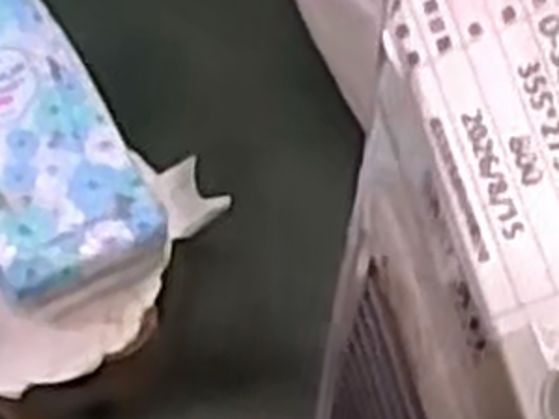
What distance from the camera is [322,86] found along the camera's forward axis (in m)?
1.646

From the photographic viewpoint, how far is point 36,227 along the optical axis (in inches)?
49.57

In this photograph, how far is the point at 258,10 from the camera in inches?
66.76

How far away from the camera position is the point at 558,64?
1.456ft

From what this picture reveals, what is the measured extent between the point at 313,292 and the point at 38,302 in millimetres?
424

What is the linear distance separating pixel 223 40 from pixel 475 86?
1264 mm

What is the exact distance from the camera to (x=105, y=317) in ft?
4.284

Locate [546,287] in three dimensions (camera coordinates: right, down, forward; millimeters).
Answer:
(84, 25, 432)

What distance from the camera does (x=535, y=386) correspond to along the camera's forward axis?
0.428 metres

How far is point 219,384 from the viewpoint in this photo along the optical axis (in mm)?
1583

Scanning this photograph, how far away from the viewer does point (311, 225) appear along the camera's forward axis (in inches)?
64.15

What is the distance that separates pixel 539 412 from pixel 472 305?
4.7 centimetres

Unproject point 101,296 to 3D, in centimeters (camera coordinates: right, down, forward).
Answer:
(-17.1, 8.4, 130.9)

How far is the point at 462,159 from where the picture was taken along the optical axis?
452 millimetres

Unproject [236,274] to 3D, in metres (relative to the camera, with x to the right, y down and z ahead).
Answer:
(-0.052, 0.078, 1.636)
